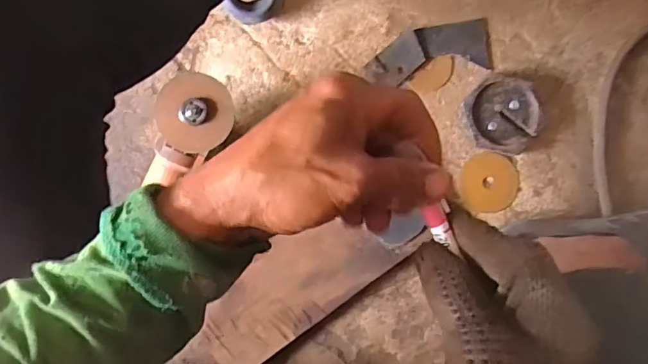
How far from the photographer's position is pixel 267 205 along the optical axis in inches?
8.96

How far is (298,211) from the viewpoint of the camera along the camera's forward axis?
0.751 feet

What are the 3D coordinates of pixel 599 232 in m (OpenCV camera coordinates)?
(0.333, 0.061, 0.617)

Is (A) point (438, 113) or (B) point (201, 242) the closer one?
(B) point (201, 242)

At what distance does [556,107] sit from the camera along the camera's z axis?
65.5cm

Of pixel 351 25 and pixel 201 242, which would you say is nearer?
pixel 201 242

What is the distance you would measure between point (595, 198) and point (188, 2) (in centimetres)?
54.8

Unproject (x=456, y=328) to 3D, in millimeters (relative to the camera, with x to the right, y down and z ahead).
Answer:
(66, 73, 254)

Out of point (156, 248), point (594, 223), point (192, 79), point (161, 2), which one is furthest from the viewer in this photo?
point (594, 223)

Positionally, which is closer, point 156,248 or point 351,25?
point 156,248

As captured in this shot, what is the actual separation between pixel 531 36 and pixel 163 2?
45.8 centimetres

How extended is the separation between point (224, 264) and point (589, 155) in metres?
0.570

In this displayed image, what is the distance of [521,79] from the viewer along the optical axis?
26.10 inches

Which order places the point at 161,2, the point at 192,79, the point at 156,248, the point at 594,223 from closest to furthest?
1. the point at 156,248
2. the point at 161,2
3. the point at 192,79
4. the point at 594,223

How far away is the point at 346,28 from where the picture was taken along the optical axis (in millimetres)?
660

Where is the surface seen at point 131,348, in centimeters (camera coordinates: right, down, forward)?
(-9.0, 7.8, 23.7)

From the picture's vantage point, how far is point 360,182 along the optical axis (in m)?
0.230

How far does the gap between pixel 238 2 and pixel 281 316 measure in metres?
0.393

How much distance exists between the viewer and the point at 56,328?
218 millimetres

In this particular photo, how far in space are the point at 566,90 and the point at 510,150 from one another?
0.113m

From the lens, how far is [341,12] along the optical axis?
66.0 cm

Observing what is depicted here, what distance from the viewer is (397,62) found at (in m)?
0.654

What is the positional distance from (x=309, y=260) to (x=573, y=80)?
0.417 meters
